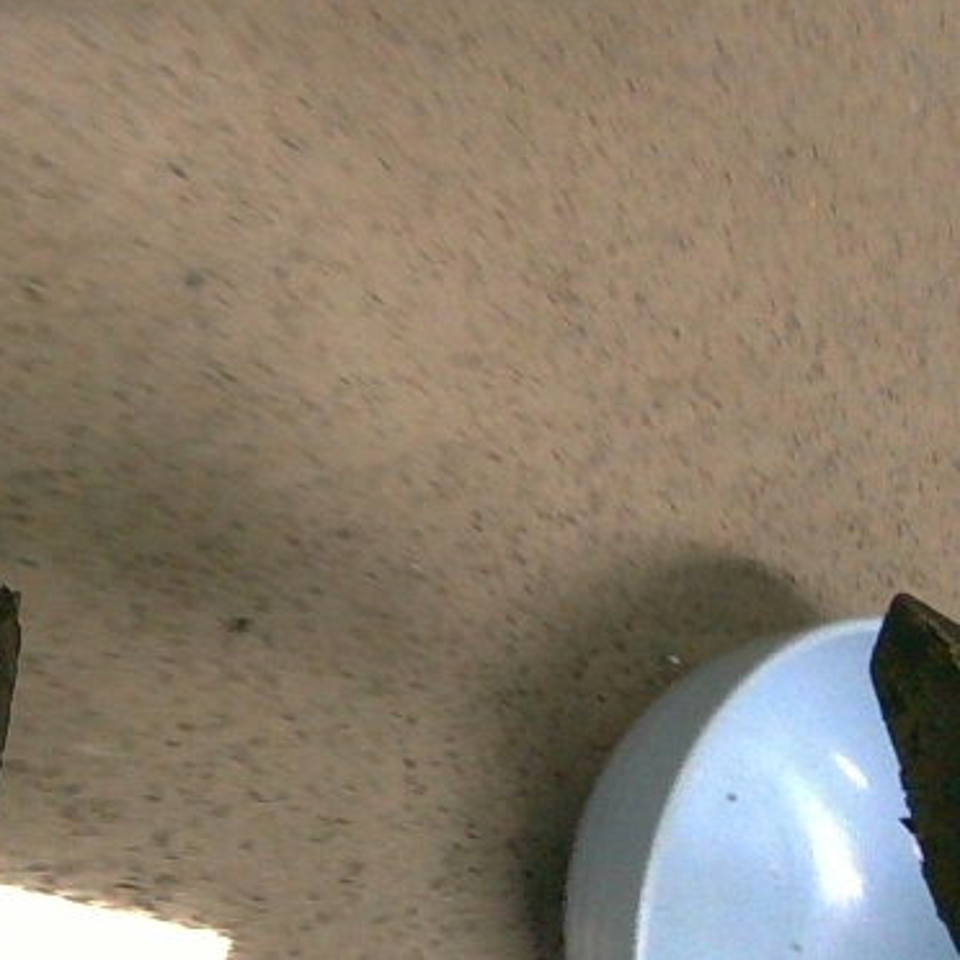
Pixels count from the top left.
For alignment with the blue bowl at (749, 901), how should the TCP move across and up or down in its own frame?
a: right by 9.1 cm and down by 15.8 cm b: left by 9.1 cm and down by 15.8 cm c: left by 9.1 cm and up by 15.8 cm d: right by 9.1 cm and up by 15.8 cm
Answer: a
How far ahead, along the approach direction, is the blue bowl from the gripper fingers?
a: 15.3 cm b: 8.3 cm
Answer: b
